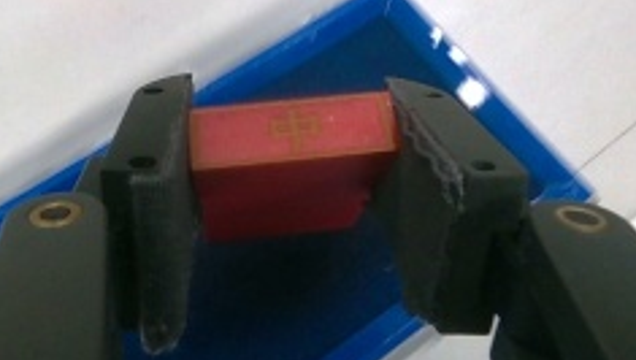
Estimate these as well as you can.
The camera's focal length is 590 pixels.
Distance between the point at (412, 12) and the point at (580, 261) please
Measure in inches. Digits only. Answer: 4.5
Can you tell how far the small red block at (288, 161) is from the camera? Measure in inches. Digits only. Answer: 3.9
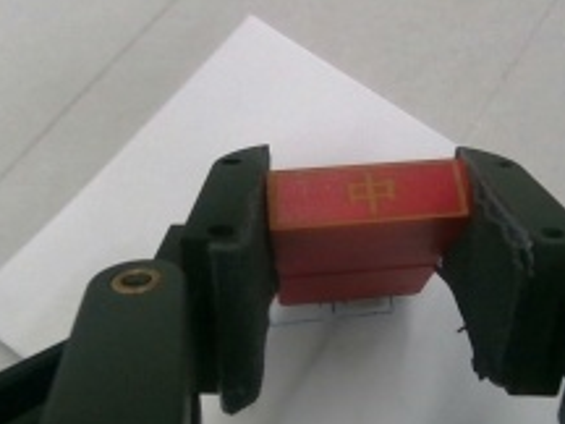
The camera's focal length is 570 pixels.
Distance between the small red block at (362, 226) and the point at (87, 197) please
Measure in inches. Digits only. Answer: 3.1
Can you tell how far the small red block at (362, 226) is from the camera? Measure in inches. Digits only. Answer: 3.9
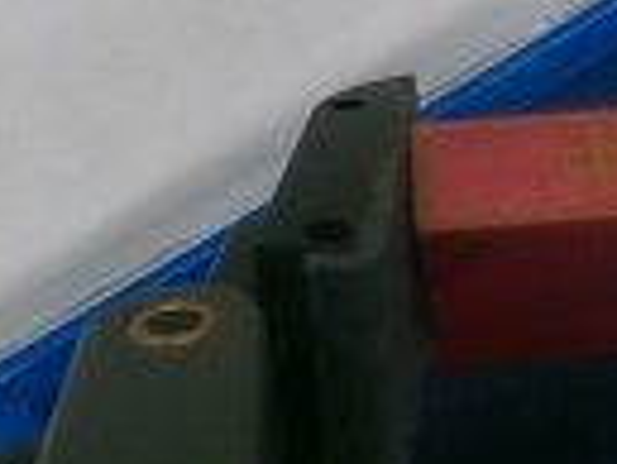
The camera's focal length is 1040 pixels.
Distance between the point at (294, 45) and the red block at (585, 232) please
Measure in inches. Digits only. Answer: 4.2
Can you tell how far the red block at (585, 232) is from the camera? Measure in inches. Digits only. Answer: 3.9
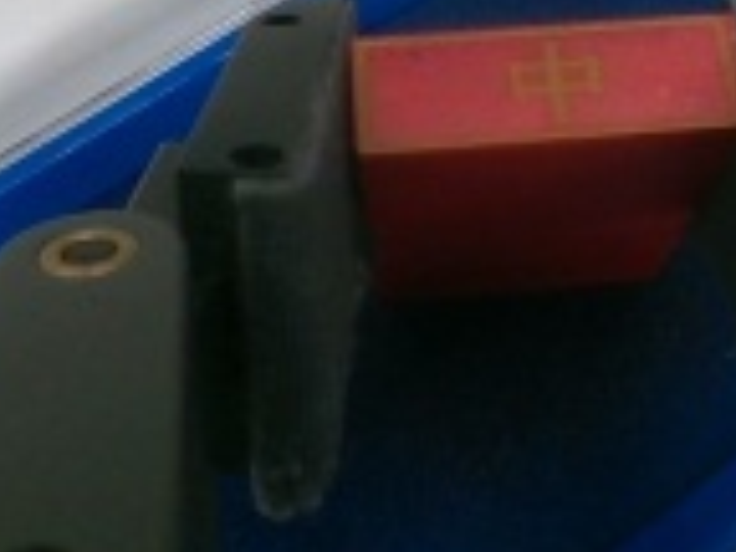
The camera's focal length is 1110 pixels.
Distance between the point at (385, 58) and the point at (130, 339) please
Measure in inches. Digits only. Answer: 1.6
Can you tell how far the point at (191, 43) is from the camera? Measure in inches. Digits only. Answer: 5.9
